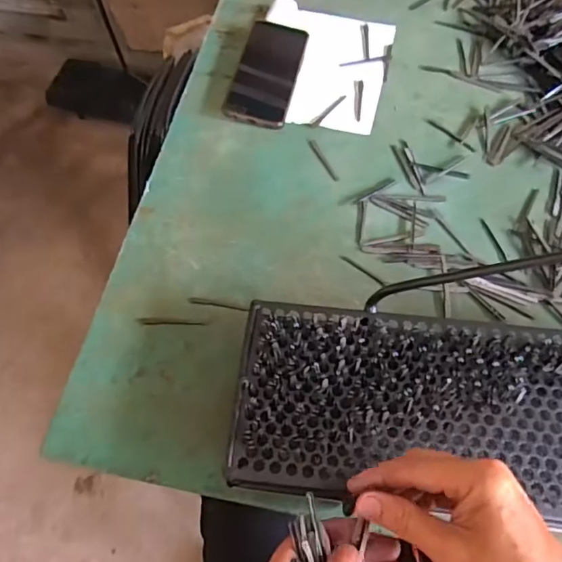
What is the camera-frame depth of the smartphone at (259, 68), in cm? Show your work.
Edges: (278, 24), (250, 122)
True span parallel to the image plane ≈ 12.9 cm
Span in pixels = √((278 - 250)² + (122 - 24)²) = 102 px
Focal length ≈ 510 px
Distance from the camera = focal length × true span / span in pixels = 510 × 12.9 / 102 = 64.5 cm
